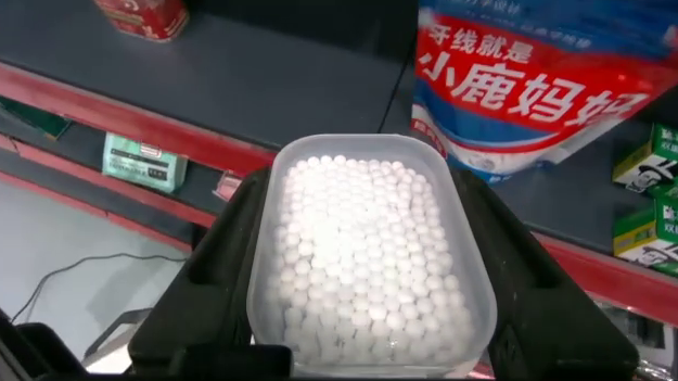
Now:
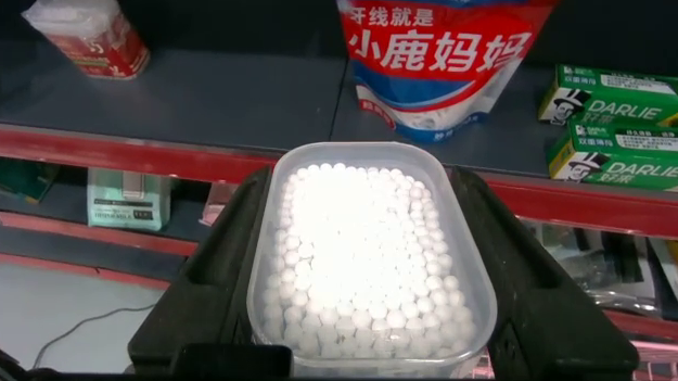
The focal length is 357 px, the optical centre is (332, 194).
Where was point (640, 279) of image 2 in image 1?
[662, 346]
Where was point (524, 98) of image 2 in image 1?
[600, 151]
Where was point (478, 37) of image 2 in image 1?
[580, 88]
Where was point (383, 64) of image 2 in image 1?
[454, 94]
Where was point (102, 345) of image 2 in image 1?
[101, 286]
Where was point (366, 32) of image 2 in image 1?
[444, 54]
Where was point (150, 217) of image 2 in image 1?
[164, 178]
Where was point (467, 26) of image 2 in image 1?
[570, 73]
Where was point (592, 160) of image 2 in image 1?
[674, 251]
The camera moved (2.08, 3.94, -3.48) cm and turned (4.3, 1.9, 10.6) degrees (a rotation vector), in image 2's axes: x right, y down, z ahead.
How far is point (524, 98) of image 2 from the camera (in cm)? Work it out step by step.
Match in image 1: (600, 151)
Lens distortion: small
Without the rotation = (600, 151) rotated by (-4.3, -1.9, -10.6) degrees = (570, 133)
Shift in x = 570 − 524 = 46 px
Pixels from centre = 570 − 332 = 238 px
Depth = (focal length × move right − pixels from centre × move ahead) / shift = (357 × 2.08 − 238 × (-3.48)) / 46 = (742.56 − (-828.24)) / 46 = 1570.8 / 46 = 34.1 cm
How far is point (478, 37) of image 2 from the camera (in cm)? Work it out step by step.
Match in image 1: (580, 88)
Lens distortion: small
Without the rotation = (580, 88) rotated by (-4.3, -1.9, -10.6) degrees = (537, 78)
Shift in x = 537 − 478 = 59 px
Pixels from centre = 537 − 332 = 205 px
Depth = (focal length × move right − pixels from centre × move ahead) / shift = (357 × 2.08 − 205 × (-3.48)) / 59 = (742.56 − (-713.4)) / 59 = 1455.96 / 59 = 24.7 cm
